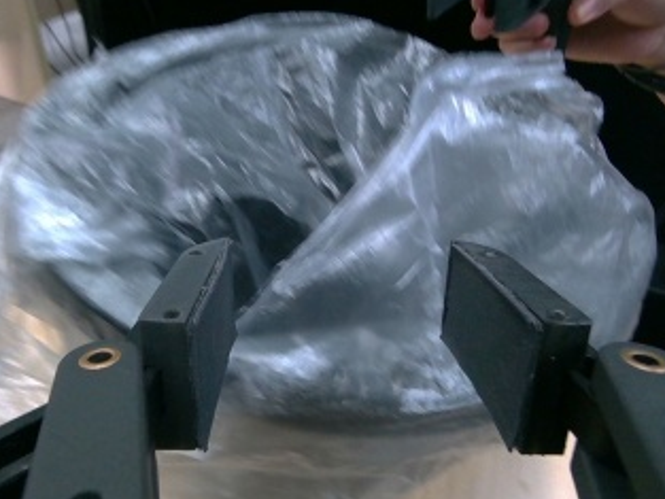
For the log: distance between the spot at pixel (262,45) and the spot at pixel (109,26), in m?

It's about 1.446 metres.

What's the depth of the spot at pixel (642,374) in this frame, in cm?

It's 6.5 centimetres away.

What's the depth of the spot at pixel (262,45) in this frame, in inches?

The camera is 10.2 inches from the spot at pixel (262,45).

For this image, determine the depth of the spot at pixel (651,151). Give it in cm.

Somewhere near 80.8 centimetres.

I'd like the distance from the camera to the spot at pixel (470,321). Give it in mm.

Approximately 95 millimetres.

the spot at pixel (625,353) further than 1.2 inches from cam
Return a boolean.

true

